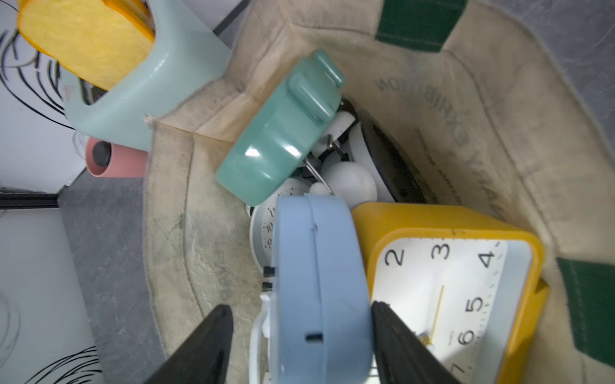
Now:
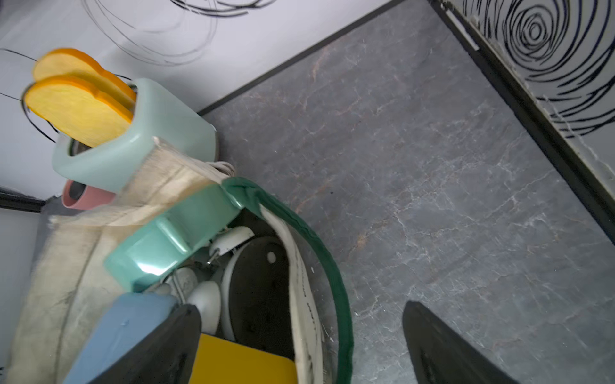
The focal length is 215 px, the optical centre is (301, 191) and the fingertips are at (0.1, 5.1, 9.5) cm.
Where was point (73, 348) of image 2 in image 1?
[201, 275]
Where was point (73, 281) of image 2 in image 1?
[180, 202]
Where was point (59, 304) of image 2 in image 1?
[175, 229]
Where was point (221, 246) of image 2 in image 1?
[334, 130]
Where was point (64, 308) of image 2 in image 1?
[180, 233]
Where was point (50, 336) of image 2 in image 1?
[177, 264]
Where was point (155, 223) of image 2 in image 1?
[290, 87]
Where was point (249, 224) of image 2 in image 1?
[348, 109]
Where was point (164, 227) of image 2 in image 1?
[302, 86]
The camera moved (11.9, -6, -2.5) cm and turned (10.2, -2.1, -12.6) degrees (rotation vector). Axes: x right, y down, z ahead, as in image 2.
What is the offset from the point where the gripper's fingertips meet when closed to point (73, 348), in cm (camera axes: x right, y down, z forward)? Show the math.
Match in image 1: (201, 275)
Lens distortion: small
Corrected for the turn = (201, 275) rotated by (-10.2, 2.1, 12.6) degrees = (182, 295)
Parallax in x = 182 - 73 = 109 px
Pixels from centre = 182 - 301 = -119 px
Depth = (focal length · move right - pixels from centre · move ahead) / parallax = (215 · 11.9 - (-119) · (-2.5)) / 109 = (2558.5 - 297.5) / 109 = 2261 / 109 = 20.7 cm
Right of the camera ≈ -22.0 cm
Down from the camera ≈ 14.2 cm
From the fingertips = (right, down, depth) - fingertips = (-22.0, 14.2, 20.7) - (0.1, 5.1, 9.5) = (-22.1, 9.1, 11.2) cm
If I closed now, would that point be between the fingertips? no
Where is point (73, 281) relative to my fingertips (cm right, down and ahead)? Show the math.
Match in image 1: (180, 202)
Lens distortion: small
Corrected for the turn = (180, 202) rotated by (-10.2, 2.1, 12.6) degrees = (185, 214)
Parallax in x = 185 - 73 = 112 px
Pixels from centre = 185 - 301 = -116 px
Depth = (focal length · move right - pixels from centre · move ahead) / parallax = (215 · 11.9 - (-116) · (-2.5)) / 112 = (2558.5 - 290) / 112 = 2268.5 / 112 = 20.3 cm
Right of the camera ≈ -21.6 cm
Down from the camera ≈ 7.9 cm
From the fingertips = (right, down, depth) - fingertips = (-21.6, 7.9, 20.3) - (0.1, 5.1, 9.5) = (-21.7, 2.8, 10.8) cm
If I closed now, would that point be between the fingertips? no
